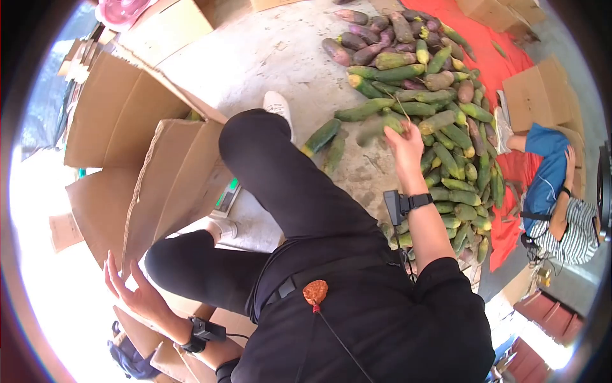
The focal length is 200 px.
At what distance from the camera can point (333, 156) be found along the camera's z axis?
2.210 feet

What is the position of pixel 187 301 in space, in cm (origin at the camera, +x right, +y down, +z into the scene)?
(-42.1, 36.1, 46.7)

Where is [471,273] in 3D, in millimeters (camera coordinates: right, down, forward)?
(920, 484, 809)

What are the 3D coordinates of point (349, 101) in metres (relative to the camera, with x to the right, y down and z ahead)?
(0.134, -0.350, 0.704)

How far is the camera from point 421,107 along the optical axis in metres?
0.588

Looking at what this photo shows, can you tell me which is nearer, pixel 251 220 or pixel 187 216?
pixel 187 216

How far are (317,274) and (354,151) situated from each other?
527 mm

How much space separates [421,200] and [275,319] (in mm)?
325

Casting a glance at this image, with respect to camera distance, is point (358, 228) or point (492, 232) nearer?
point (358, 228)

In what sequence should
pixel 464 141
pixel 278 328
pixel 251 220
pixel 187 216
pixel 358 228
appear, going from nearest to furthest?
pixel 278 328, pixel 358 228, pixel 187 216, pixel 464 141, pixel 251 220

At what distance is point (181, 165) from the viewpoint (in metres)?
0.292

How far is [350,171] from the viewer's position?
0.737 m

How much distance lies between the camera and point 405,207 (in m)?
0.349

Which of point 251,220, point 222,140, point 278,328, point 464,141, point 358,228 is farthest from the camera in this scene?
point 251,220

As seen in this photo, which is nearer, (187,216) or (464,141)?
(187,216)

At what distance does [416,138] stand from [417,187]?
114 mm

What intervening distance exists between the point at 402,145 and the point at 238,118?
0.323 metres

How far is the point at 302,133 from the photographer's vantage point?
2.383 ft

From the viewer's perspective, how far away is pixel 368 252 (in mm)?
348

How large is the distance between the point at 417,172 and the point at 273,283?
0.350 meters

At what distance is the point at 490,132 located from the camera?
61.9cm

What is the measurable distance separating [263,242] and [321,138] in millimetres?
464

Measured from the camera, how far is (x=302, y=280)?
0.968 ft
